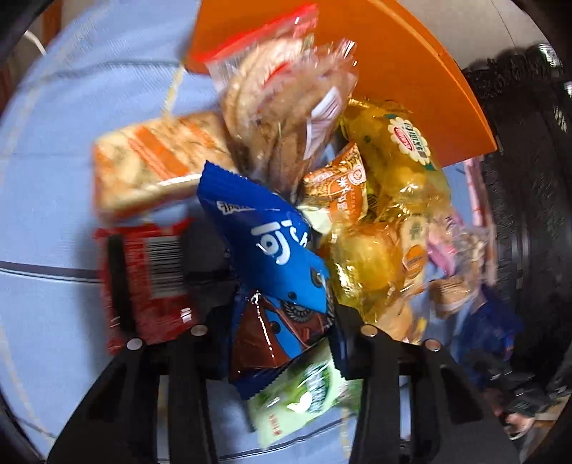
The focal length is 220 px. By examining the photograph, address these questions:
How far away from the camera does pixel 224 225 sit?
8.3 cm

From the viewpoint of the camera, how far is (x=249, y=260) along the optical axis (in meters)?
0.084

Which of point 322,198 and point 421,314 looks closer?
point 322,198

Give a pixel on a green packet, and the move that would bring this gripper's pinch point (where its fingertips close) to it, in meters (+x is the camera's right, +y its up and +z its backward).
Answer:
(307, 393), offset (0.017, -0.070, 0.010)

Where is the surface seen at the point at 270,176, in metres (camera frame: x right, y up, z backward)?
(-0.007, 0.032, -0.113)

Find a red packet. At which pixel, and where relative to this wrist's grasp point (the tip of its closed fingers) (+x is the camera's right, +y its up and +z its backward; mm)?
(150, 278), offset (-72, 12, 27)

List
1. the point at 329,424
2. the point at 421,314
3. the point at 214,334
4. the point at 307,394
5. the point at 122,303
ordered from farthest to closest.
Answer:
the point at 421,314, the point at 329,424, the point at 307,394, the point at 122,303, the point at 214,334

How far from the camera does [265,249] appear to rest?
8.1 centimetres

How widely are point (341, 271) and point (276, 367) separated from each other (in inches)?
2.57

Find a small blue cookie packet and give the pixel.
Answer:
(275, 271)

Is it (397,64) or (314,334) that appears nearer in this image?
(314,334)

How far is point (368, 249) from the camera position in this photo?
0.118 metres

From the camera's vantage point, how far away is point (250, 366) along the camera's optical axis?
74 millimetres

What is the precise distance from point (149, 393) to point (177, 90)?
20.3cm

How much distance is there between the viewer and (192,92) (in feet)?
0.473

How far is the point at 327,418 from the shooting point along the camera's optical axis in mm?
156

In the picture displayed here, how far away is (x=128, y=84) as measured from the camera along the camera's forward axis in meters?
0.120

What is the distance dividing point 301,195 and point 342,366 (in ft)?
0.286

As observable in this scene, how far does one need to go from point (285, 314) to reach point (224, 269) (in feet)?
0.232

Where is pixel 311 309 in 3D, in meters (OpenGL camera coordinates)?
(0.011, -0.029, -0.085)
